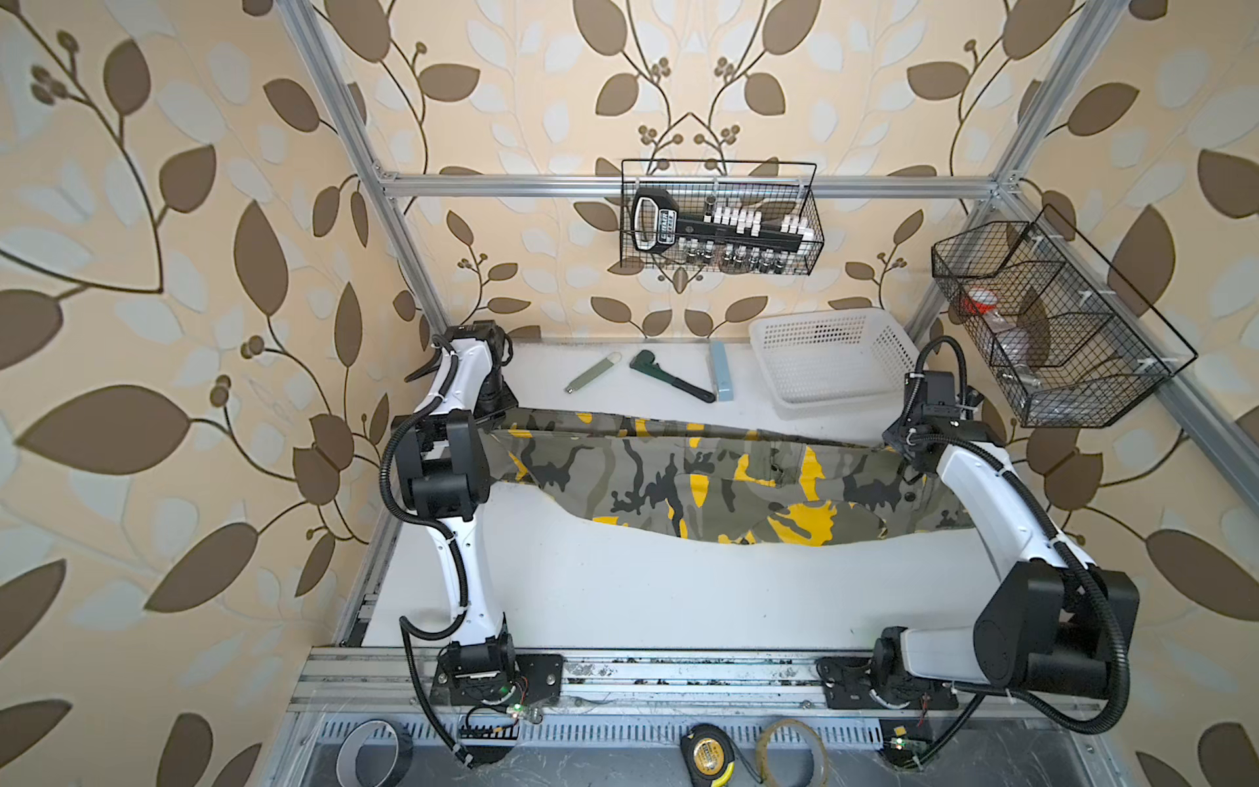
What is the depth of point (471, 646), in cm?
65.0
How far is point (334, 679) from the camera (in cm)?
77.0
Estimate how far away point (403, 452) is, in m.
0.57
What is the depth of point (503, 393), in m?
0.92
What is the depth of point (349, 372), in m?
0.88
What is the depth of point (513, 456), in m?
0.96
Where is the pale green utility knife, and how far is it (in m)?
(591, 373), 1.164 m
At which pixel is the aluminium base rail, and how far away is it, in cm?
(323, 683), 76.5 cm
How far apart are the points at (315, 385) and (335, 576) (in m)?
0.34
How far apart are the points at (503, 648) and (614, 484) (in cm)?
35.4
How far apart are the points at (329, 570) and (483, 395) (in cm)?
39.7
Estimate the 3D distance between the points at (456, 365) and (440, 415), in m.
0.10
